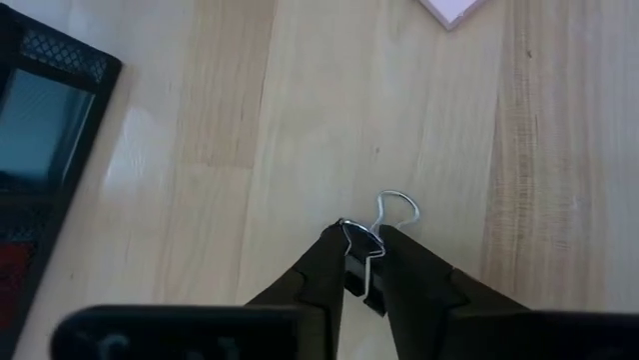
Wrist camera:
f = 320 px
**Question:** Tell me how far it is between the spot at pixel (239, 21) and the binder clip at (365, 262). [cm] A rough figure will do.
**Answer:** 12

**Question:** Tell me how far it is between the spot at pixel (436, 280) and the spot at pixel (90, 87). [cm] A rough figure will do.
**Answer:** 19

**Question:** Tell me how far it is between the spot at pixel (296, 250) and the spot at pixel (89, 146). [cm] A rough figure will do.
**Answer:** 13

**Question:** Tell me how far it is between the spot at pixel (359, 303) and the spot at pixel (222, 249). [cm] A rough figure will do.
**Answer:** 6

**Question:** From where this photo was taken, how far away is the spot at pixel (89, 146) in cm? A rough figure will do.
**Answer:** 17

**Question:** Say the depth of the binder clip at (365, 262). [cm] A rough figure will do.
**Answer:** 11

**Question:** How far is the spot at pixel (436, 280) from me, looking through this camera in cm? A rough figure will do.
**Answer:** 7

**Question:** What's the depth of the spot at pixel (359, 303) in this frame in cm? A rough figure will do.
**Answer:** 12

